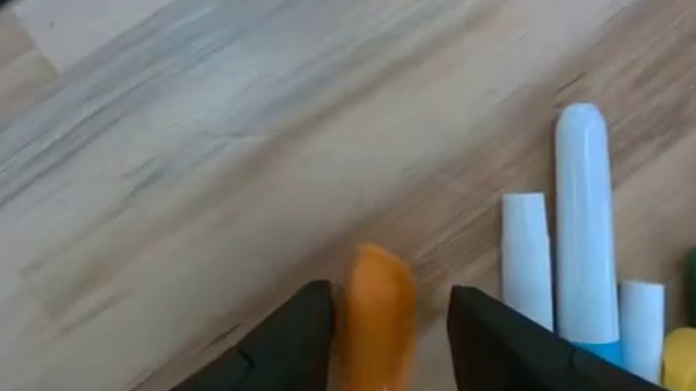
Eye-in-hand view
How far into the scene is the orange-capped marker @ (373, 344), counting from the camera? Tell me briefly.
About 96 millimeters.
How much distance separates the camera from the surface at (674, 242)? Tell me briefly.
Depth: 111 millimeters.
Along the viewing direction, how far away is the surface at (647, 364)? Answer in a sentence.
The camera is 103 millimeters from the surface at (647, 364).
